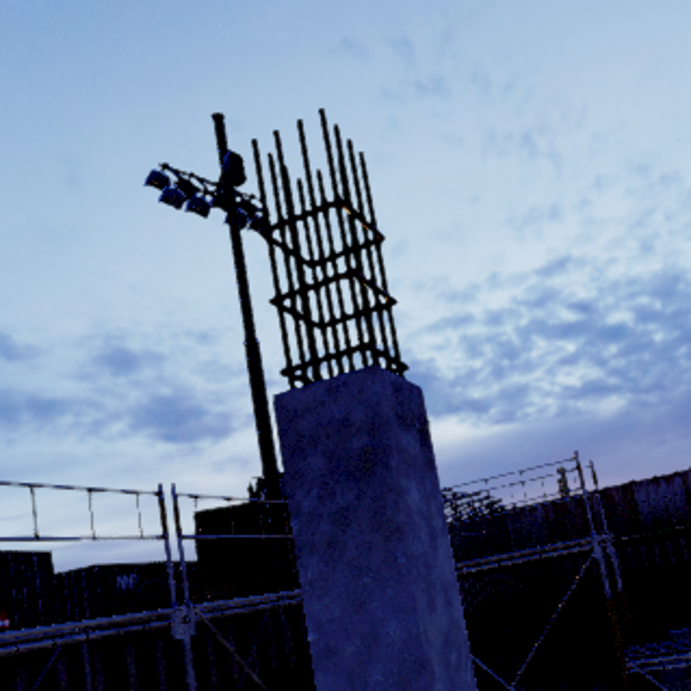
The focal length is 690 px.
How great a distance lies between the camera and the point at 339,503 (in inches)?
134

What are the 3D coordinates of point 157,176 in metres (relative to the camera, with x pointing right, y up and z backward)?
(-4.10, 3.61, -17.68)

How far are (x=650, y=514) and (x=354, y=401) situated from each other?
27.1 meters

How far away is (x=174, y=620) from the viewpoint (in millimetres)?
7541

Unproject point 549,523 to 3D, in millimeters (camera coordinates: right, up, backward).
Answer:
(8880, -7754, -28573)

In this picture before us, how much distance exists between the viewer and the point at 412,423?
3.70m

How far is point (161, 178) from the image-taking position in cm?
1774

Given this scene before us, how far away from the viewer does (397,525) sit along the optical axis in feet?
10.5

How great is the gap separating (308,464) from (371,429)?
1.27 feet

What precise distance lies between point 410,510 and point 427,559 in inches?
10.9

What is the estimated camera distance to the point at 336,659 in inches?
126

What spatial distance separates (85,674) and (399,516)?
666 centimetres

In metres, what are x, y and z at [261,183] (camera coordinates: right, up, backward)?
(-0.43, 0.85, -4.19)

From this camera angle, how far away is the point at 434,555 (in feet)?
11.2

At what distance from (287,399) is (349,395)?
0.37 metres

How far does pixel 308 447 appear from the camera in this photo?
3556 millimetres

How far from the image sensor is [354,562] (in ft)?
10.8
